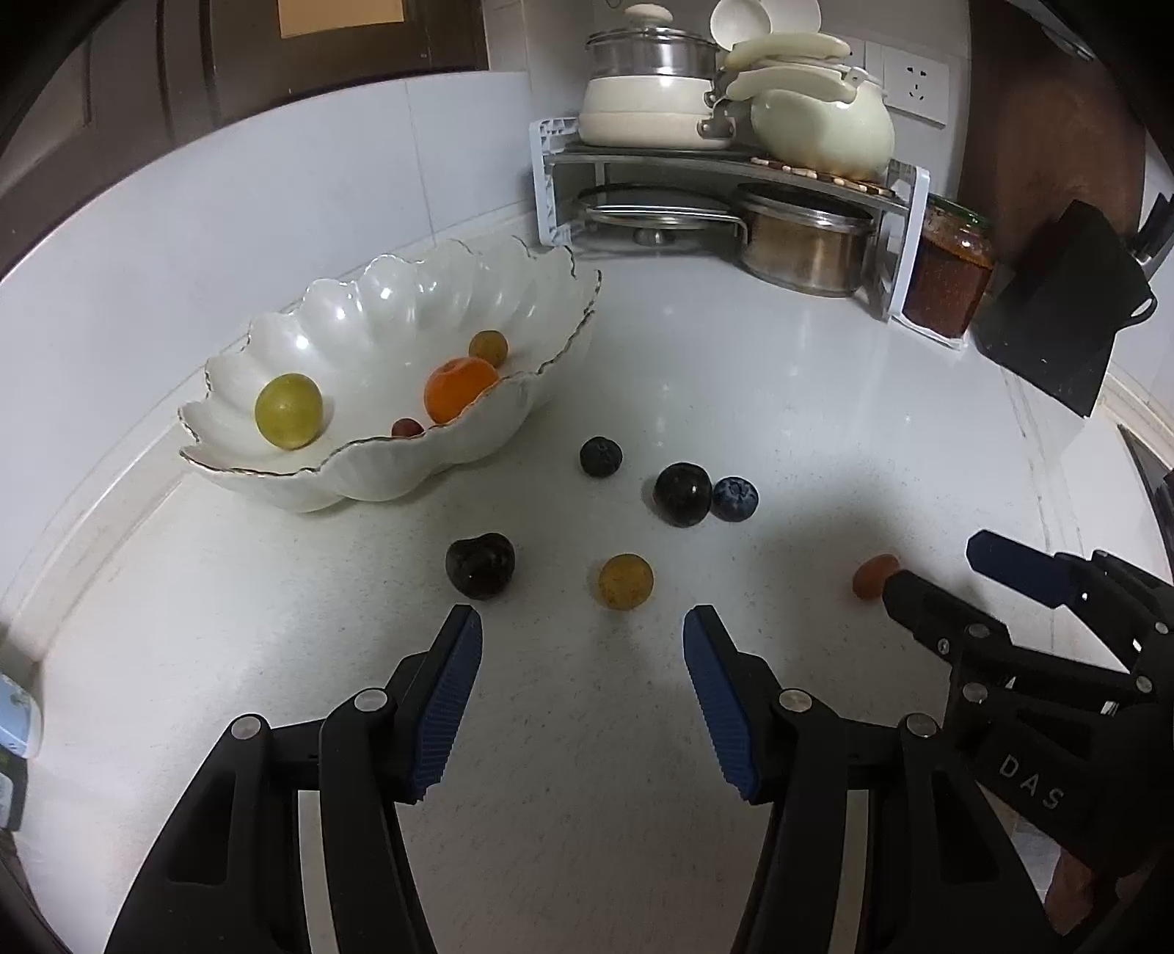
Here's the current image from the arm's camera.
Panning which way, left or right, would be sensible if you want the green grape @ (289, 411) centred in the shot?
left

If the picture were reflected across its vertical centre line, is the dark cherry @ (480, 566) then to the left or right of the dark grape @ (682, 494)?
right

If you packed items into a bag while scanning the picture left to right, would the dark cherry @ (480, 566) go in after the green grape @ (289, 411)?
yes

